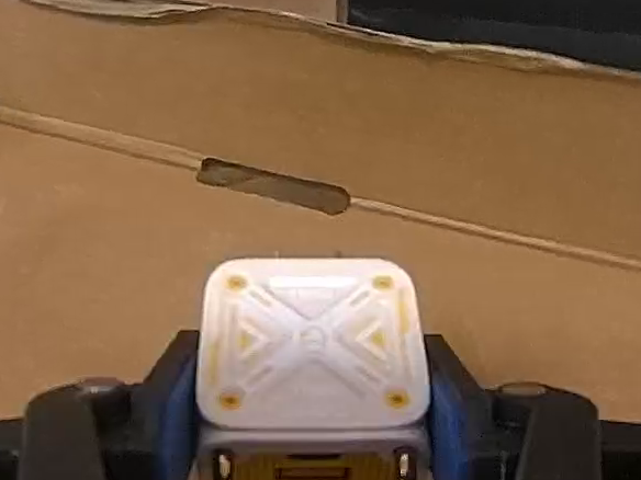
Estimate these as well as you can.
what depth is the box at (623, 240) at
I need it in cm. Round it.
About 25 cm from the camera.
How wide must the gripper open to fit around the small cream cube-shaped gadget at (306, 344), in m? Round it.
0.04 m, roughly.
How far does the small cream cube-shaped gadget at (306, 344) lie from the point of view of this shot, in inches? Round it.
That's 5 in.
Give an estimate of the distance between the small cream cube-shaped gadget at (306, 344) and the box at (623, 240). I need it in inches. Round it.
About 6 in.
